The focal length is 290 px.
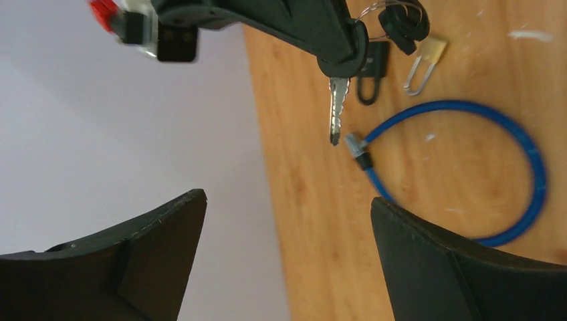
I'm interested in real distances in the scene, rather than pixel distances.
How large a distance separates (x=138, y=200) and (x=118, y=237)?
597mm

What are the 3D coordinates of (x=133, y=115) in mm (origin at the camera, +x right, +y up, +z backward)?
(-338, 105, -625)

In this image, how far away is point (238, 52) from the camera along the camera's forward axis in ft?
2.52

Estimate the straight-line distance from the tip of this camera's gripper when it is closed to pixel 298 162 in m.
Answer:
0.48

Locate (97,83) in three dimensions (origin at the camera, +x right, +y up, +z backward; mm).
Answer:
(-399, 166, -596)

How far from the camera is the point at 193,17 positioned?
0.573 feet

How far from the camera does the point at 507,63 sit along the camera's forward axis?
28.1cm

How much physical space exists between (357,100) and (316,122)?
11.4 cm

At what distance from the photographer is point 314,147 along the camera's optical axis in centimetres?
57.2

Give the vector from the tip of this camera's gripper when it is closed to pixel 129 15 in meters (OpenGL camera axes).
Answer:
(-0.114, 0.125, -0.057)

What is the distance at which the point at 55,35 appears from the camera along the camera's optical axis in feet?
1.86

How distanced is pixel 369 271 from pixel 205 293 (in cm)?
38.9

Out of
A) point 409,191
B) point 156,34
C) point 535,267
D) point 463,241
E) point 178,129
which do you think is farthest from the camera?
point 178,129

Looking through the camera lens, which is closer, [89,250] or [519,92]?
[89,250]

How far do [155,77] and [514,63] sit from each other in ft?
2.15

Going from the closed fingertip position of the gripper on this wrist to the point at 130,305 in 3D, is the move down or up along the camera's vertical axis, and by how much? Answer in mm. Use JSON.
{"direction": "down", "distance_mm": 22}

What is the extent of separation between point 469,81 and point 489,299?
319 millimetres

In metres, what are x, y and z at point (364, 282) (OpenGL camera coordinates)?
(0.132, -0.206, -0.498)

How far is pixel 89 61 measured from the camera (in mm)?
593

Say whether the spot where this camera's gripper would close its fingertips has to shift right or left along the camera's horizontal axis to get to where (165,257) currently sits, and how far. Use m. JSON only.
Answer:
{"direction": "left", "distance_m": 0.044}

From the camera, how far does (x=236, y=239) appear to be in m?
0.71

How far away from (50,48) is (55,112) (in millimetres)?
128

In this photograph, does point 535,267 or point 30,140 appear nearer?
point 535,267

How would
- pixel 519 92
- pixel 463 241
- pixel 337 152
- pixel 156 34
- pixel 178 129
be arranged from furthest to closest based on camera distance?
pixel 178 129
pixel 337 152
pixel 519 92
pixel 156 34
pixel 463 241

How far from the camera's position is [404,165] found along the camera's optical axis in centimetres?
39.9

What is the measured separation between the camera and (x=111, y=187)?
0.59 m

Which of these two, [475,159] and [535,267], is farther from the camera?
[475,159]
